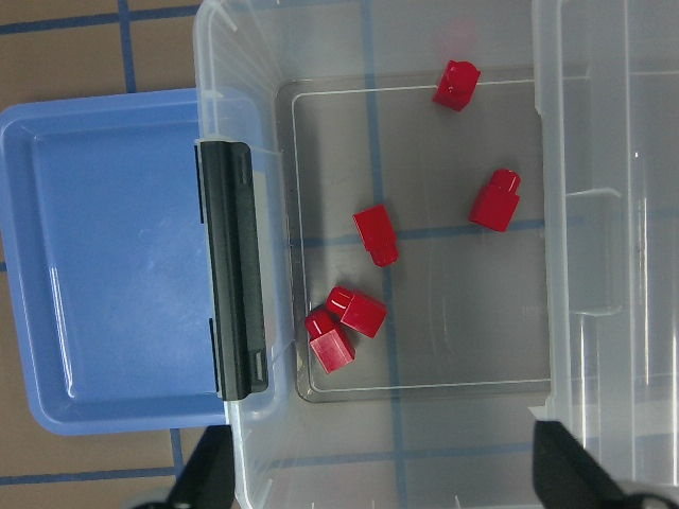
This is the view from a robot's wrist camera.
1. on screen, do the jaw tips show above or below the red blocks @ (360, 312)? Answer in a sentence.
In the image, the jaw tips are below the red blocks @ (360, 312).
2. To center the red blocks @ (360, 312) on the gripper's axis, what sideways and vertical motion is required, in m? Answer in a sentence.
The alignment correction needed for the red blocks @ (360, 312) in the gripper's own frame is 0.004 m right and 0.029 m down.
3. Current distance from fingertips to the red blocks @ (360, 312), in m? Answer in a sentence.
The distance separating the red blocks @ (360, 312) from the fingertips is 0.312 m.
